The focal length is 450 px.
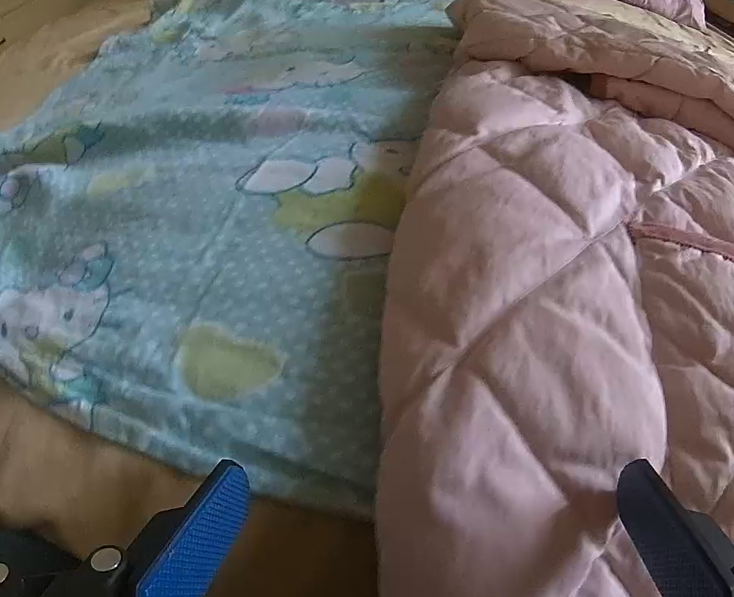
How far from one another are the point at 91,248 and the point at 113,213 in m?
0.023

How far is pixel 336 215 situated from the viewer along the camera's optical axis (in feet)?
0.624

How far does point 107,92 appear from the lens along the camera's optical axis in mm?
334

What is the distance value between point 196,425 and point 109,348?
0.167 feet

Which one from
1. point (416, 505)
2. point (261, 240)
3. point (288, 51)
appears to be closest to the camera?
point (416, 505)

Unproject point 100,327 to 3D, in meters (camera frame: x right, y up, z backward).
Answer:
(-0.106, -0.009, -0.156)

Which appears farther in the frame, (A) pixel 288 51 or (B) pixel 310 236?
(A) pixel 288 51

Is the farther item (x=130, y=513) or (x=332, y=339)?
(x=332, y=339)

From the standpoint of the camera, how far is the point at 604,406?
110 mm

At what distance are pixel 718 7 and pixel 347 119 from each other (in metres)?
2.045

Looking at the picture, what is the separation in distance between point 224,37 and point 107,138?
0.246 meters

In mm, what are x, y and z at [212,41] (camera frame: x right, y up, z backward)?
(-170, 271, -402)

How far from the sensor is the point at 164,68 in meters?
0.356

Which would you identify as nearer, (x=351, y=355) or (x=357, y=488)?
(x=357, y=488)

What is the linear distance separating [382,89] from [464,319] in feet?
0.710

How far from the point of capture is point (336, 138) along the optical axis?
226 millimetres

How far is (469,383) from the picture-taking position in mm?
118

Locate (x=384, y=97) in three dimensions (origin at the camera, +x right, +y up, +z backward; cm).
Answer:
(0.8, 13.1, -27.5)

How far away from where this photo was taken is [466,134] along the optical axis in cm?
19.1

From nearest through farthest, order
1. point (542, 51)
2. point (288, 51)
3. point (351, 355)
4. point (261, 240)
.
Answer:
point (351, 355) < point (261, 240) < point (542, 51) < point (288, 51)

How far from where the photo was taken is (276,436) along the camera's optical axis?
5.23 inches

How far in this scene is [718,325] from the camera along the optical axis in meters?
0.125

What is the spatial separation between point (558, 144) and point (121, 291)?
7.81 inches
